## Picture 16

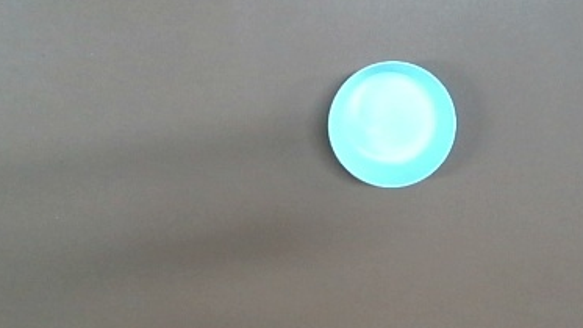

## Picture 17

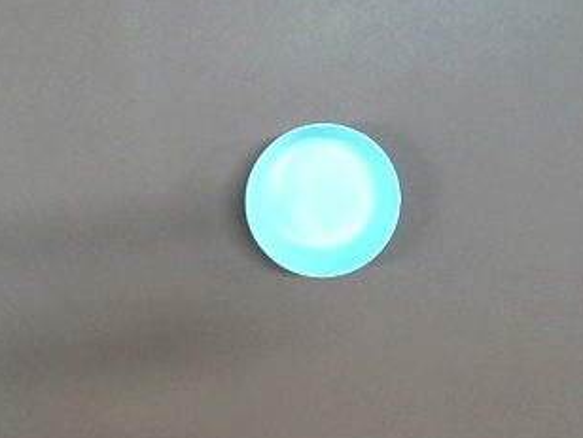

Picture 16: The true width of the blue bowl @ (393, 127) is 12.5 centimeters.
